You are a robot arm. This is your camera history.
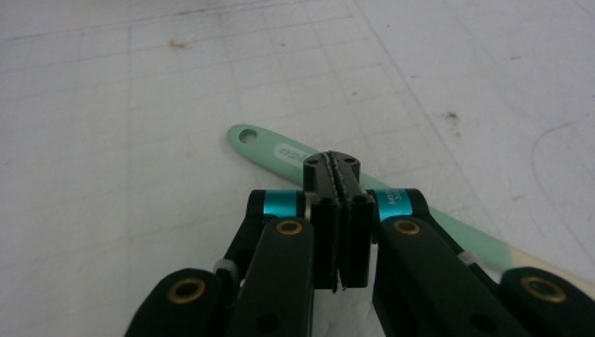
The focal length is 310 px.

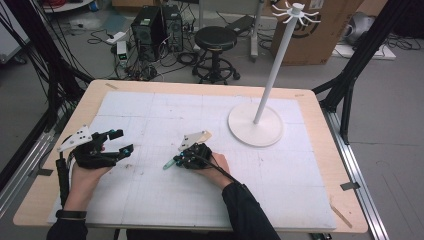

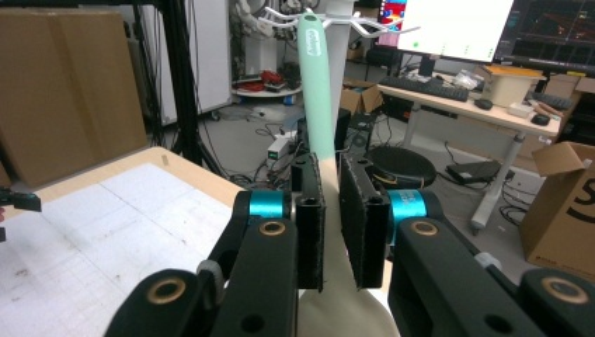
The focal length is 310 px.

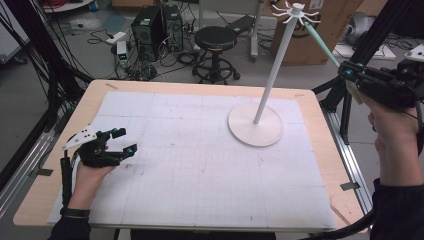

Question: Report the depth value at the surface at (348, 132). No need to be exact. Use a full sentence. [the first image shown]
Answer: The surface at (348, 132) lies at roughly 128 mm from the camera.

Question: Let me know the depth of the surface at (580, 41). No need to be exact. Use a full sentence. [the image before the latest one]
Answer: The surface at (580, 41) is at a depth of 1249 mm.

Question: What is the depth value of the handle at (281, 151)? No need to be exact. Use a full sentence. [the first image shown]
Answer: The image puts the handle at (281, 151) at a depth of 122 mm.

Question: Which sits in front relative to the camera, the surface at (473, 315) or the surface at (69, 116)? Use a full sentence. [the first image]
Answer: Between the surface at (473, 315) and the surface at (69, 116), the lens is nearest to the surface at (473, 315).

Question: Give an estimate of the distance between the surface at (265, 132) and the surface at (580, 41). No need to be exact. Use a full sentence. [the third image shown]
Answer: In the real scene, the surface at (265, 132) and the surface at (580, 41) are separated by 1935 mm, point to point.

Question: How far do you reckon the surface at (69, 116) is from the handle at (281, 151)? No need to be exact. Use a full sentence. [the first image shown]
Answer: The straight-line distance between the surface at (69, 116) and the handle at (281, 151) is 94 mm.

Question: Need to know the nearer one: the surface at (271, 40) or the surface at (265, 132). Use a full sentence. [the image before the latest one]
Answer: Looking at the surface at (271, 40) and the surface at (265, 132), what sits nearer the lens is the surface at (265, 132).

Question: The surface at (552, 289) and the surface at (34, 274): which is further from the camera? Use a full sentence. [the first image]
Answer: Comparing how far the surface at (552, 289) and the surface at (34, 274) are from the camera, the farther is the surface at (34, 274).

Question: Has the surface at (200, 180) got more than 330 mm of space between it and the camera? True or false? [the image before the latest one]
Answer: true

